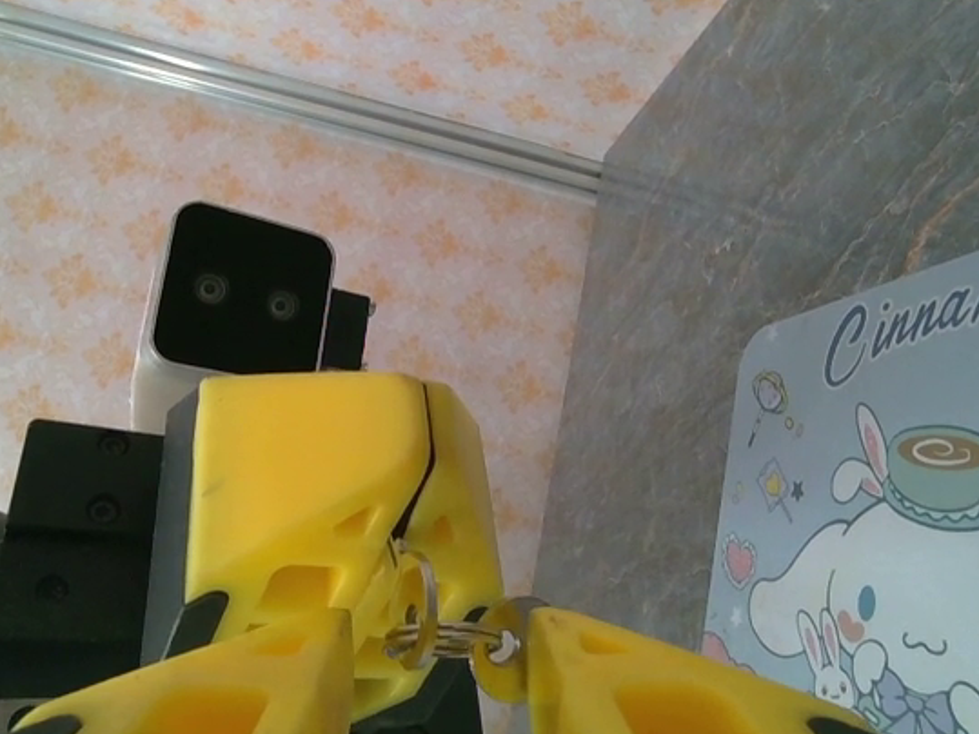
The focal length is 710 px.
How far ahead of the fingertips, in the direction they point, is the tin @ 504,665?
0.5 centimetres
